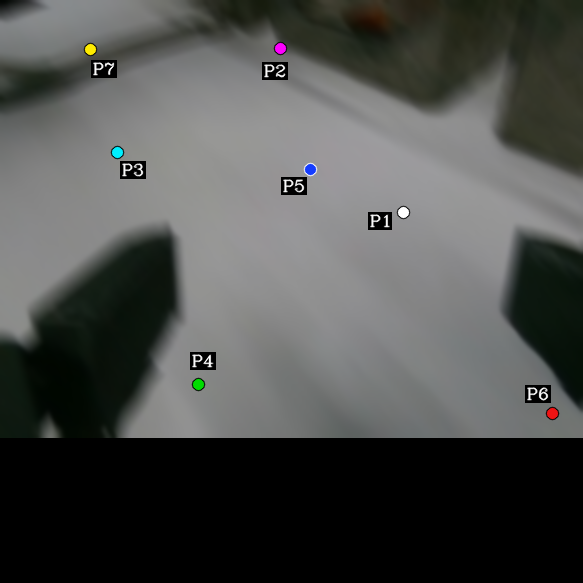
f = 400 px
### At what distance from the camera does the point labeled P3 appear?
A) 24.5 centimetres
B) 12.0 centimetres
A)

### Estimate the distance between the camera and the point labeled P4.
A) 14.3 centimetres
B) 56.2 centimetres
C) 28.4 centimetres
A)

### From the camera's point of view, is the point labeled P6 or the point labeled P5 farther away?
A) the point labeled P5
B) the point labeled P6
A)

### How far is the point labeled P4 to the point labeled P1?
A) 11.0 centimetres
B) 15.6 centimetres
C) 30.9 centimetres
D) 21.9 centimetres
A)

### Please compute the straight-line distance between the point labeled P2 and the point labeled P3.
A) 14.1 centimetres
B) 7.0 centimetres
A)

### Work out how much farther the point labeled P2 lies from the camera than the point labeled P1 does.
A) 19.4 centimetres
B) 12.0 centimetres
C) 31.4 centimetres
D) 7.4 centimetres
B)

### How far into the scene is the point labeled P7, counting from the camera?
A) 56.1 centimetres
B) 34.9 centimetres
B)

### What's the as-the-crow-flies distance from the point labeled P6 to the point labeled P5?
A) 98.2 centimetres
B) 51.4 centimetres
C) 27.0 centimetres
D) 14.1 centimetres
D)

